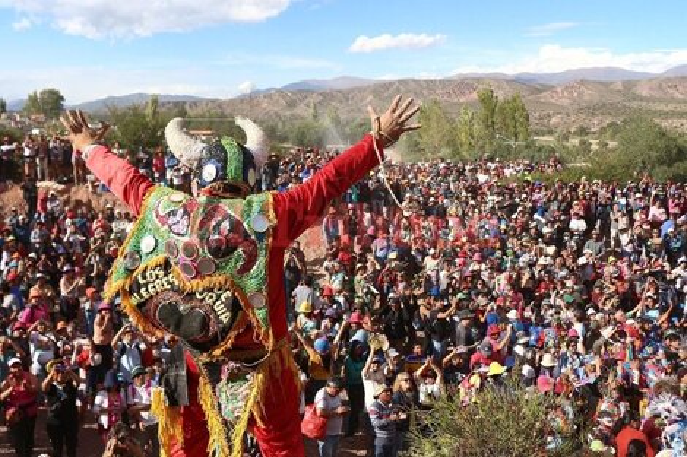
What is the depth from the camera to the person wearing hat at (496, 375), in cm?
794.5
